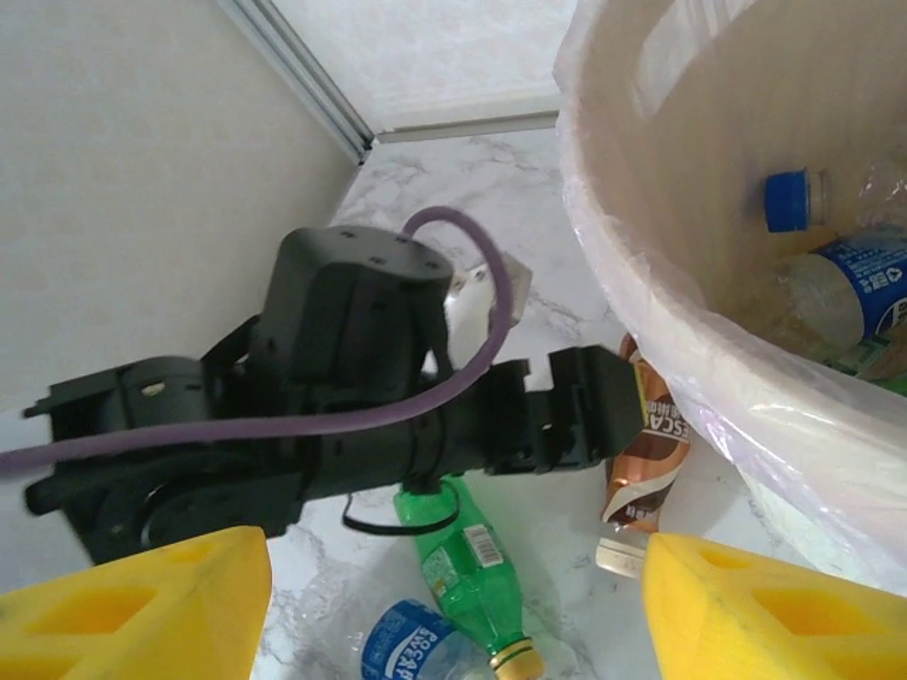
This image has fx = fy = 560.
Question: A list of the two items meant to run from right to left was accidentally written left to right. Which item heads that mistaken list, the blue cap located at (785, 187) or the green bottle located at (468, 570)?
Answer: The green bottle

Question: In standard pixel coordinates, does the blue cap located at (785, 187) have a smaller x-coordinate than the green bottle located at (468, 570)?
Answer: No

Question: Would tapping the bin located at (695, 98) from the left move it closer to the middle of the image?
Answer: No

